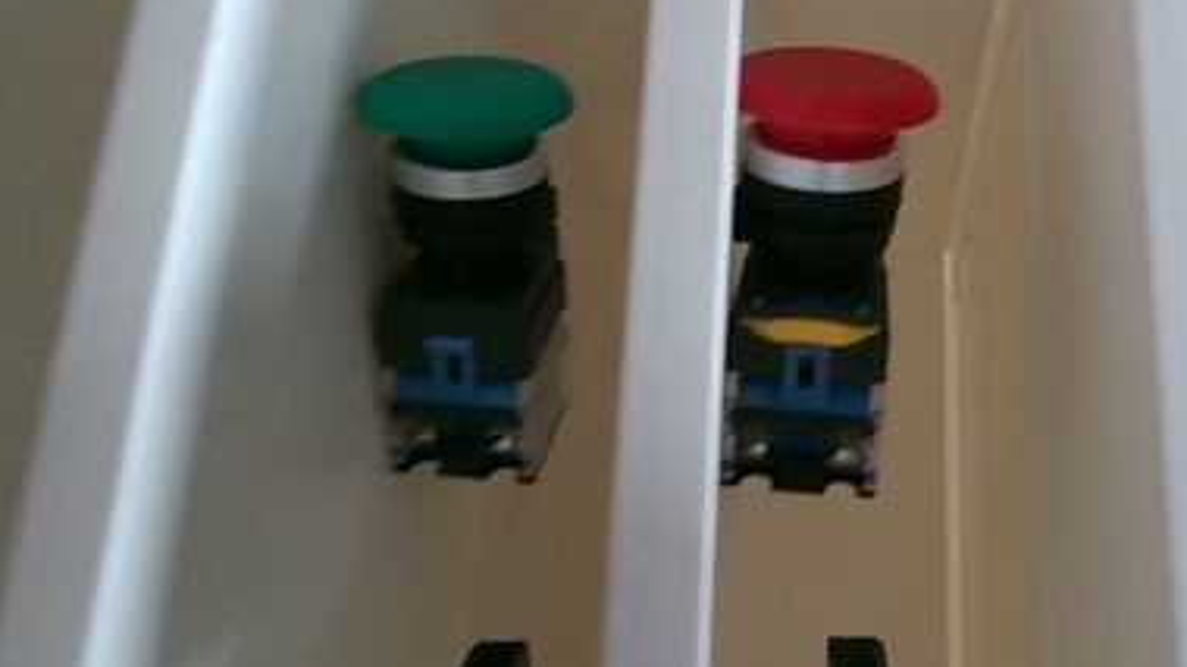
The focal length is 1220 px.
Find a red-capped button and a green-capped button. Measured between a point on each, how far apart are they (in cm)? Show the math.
Red-capped button: at (822, 101), depth ≈ 19.6 cm
Green-capped button: at (458, 111), depth ≈ 21.2 cm
Gap across the image ≈ 6.2 cm
Depth gap = 21.2 - 19.6 = 1.6 cm
Straight-line distance = sqrt(gap across the image^2 + depth gap^2) = sqrt(6.2^2 + 1.6^2) = 6.4 cm
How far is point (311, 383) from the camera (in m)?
0.200
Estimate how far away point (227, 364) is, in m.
0.169
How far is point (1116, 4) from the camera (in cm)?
17.4
